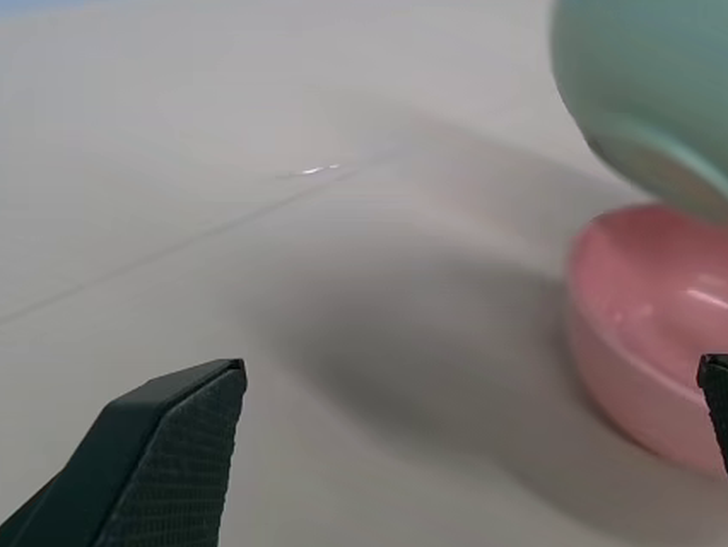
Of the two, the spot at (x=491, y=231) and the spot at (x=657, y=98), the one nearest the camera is the spot at (x=657, y=98).
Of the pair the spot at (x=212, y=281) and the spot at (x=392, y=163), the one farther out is the spot at (x=392, y=163).
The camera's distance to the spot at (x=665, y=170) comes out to 0.180m.
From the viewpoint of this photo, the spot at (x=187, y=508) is 0.077m away.
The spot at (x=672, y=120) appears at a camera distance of 0.170m.
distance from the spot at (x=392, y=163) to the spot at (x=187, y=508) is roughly 0.354m
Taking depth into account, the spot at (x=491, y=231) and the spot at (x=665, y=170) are 0.176m apart.
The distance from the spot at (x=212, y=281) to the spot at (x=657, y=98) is 0.212m.
